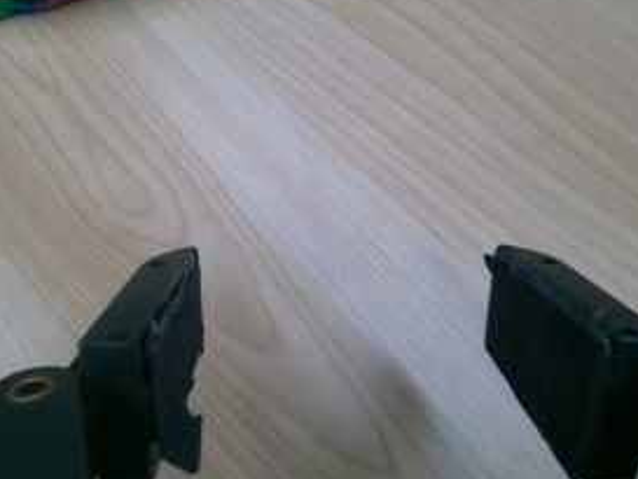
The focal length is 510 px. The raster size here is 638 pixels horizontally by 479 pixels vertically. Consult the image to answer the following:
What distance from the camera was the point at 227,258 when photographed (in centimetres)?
13.8

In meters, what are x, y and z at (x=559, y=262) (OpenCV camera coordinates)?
(0.042, 0.004, 0.090)

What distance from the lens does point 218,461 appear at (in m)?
0.115

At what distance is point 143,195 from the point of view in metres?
0.144

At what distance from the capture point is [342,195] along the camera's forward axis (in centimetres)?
15.0

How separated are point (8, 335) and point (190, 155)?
0.225 ft

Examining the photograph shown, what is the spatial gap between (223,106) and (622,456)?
0.136m

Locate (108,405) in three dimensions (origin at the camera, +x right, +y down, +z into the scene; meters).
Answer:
(-0.028, 0.022, 0.066)

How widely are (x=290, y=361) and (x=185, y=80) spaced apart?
3.82 inches

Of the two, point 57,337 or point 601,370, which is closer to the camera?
point 601,370

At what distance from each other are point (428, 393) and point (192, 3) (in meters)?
0.152

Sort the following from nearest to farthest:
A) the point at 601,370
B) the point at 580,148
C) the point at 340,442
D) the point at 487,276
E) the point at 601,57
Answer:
the point at 601,370 → the point at 340,442 → the point at 487,276 → the point at 580,148 → the point at 601,57

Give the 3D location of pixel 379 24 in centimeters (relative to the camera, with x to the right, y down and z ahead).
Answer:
(2.2, -7.8, 18.6)

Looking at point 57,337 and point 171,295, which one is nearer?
point 171,295

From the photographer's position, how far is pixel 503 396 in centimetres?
12.8

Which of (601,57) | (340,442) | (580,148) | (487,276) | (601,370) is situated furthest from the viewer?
(601,57)

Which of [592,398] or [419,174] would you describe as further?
[419,174]

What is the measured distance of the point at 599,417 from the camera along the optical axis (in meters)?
0.070

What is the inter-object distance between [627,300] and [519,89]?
0.078 meters

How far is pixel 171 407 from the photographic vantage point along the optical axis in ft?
0.245

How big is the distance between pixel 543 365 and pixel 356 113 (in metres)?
0.106

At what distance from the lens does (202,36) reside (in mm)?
174

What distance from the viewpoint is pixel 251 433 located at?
0.118 metres
